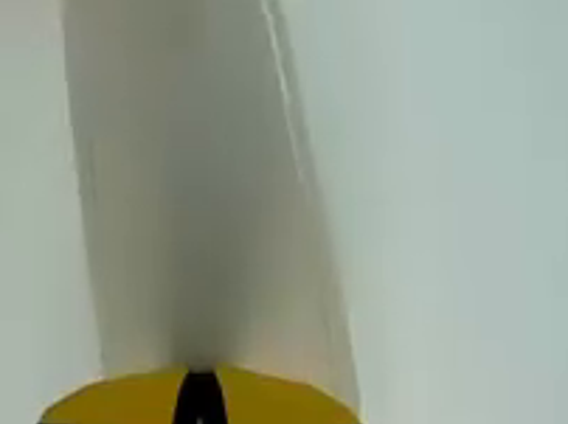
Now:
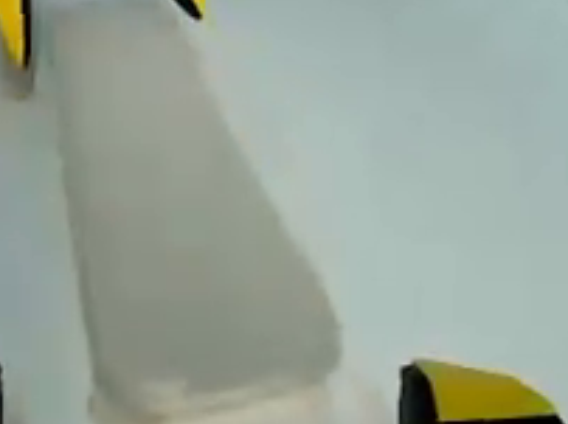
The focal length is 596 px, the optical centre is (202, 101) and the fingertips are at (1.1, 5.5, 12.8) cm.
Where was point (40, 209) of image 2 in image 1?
[51, 132]
